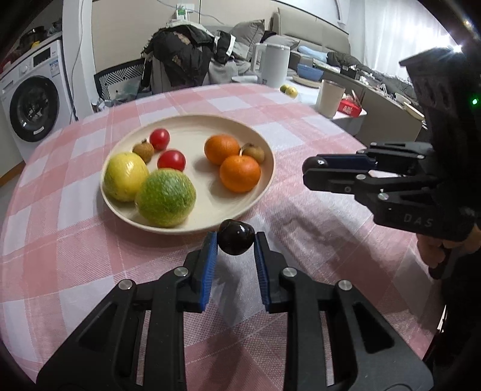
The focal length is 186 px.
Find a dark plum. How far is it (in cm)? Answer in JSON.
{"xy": [236, 237], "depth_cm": 12.0}
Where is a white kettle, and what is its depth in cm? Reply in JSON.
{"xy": [273, 64], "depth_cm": 80.4}
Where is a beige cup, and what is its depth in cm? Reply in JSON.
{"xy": [330, 98], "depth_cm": 63.2}
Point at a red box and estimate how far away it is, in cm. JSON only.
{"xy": [350, 107], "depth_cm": 73.5}
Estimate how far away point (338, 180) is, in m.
0.124
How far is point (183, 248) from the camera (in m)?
0.168
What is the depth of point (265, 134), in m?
0.321
